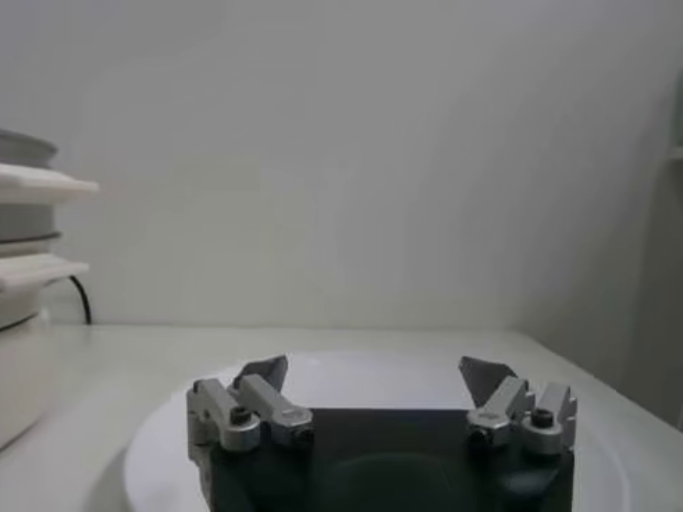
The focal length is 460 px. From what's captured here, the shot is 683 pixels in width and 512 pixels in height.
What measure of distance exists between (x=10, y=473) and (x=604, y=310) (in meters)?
0.768

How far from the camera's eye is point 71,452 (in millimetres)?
332

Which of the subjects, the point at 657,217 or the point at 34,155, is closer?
the point at 34,155

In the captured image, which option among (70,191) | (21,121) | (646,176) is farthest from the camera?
(646,176)

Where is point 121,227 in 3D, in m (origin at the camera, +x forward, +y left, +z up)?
(0.656, 0.313, 0.041)

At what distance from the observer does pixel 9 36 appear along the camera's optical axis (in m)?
0.620

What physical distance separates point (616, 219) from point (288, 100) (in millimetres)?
535

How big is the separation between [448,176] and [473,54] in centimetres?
17.6

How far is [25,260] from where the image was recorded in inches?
12.47

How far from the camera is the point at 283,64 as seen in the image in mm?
637

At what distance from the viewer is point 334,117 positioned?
65.0 cm

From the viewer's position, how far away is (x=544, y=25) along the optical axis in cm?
65.2

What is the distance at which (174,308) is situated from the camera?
26.69 inches

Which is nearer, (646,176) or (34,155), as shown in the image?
(34,155)

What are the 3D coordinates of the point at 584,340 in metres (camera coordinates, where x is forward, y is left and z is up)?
(0.724, -0.395, -0.136)

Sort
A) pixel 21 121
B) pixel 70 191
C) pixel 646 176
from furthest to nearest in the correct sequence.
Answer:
pixel 646 176, pixel 21 121, pixel 70 191

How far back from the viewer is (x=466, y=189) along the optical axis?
679mm

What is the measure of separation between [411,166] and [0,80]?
0.574 metres

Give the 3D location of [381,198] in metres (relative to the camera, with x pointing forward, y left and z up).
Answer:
(0.671, -0.060, 0.085)

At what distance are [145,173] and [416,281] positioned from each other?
423mm

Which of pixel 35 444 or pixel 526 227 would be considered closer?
pixel 35 444

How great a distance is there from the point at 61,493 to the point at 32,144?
241 millimetres

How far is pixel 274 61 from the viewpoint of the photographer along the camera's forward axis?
2.088 feet
